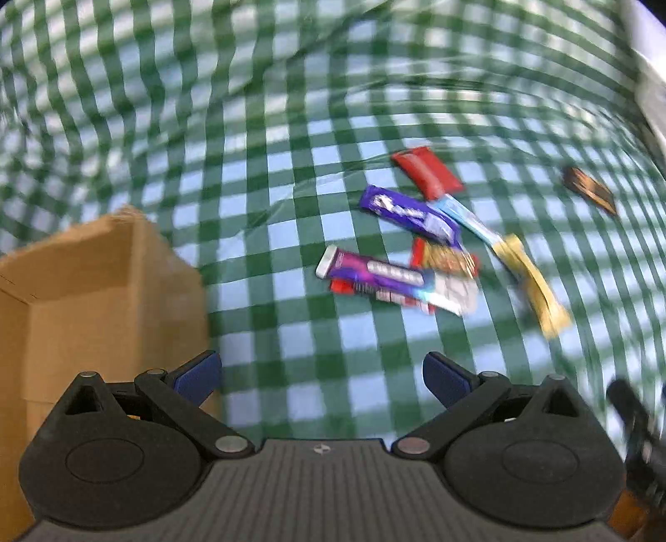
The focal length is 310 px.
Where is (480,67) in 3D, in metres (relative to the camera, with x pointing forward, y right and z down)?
(0.355, 0.244, -0.329)

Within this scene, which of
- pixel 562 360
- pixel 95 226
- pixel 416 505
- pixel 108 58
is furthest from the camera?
pixel 108 58

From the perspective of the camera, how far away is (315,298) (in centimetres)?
29.6

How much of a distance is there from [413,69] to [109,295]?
1.618 feet

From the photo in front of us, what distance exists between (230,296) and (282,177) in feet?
0.506

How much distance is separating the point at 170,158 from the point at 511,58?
0.560m

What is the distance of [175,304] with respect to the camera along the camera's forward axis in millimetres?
229

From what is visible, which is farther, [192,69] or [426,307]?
[192,69]

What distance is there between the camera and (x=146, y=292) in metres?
0.184

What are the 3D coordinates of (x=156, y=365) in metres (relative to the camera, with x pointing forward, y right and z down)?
(0.176, -0.110, 0.057)

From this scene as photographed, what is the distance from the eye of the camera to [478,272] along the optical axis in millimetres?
294

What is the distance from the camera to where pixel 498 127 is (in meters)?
0.374

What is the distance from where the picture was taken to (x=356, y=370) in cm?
26.6

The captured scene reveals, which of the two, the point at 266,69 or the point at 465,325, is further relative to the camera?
the point at 266,69

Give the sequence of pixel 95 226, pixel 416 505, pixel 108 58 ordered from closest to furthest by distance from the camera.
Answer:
1. pixel 416 505
2. pixel 95 226
3. pixel 108 58

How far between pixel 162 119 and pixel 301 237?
286 mm

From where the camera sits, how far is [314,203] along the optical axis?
33.6cm

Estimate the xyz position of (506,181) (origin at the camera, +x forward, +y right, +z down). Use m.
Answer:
(0.334, 0.234, -0.124)

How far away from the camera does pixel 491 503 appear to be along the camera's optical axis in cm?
3.7

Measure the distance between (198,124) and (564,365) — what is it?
1.768ft

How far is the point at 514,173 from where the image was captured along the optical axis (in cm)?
33.8

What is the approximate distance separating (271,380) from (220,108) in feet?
1.166
